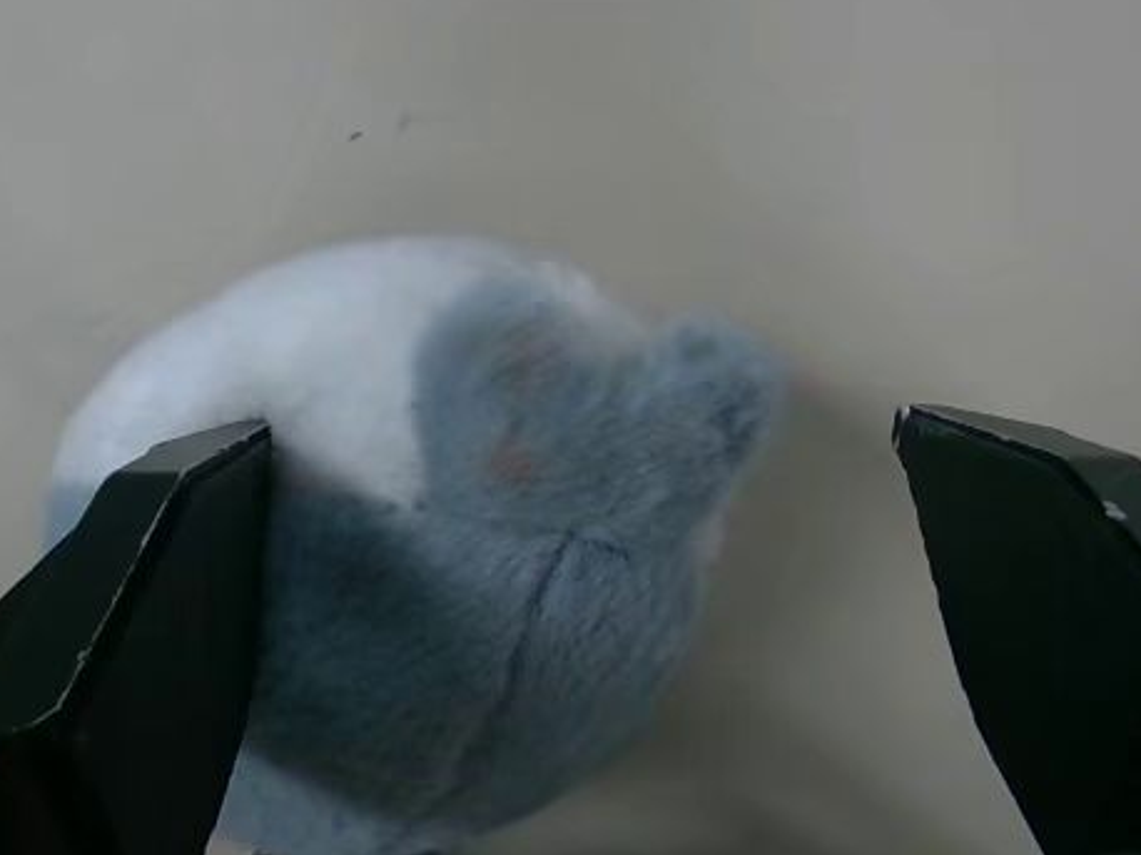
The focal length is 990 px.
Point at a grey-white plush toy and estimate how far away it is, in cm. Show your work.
Location: (439, 616)
Edge pixels: (260, 850), (486, 242)
Size in the image = √((486 - 260)² + (850 - 242)²) = 649 px
Actual size ≈ 6.2 cm
Depth = focal length × actual size / size in the image = 990 × 6.2 / 649 = 9.5 cm
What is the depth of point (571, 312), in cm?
9.3
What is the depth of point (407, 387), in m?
0.09
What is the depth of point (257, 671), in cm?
8.8
